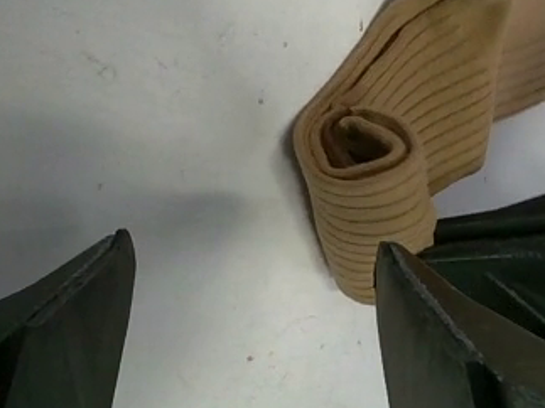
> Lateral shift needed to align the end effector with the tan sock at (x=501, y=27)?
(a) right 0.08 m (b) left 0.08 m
(a)
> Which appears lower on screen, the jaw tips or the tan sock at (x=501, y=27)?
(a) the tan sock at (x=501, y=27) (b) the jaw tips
(b)
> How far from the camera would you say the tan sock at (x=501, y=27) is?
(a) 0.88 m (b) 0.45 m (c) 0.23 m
(c)
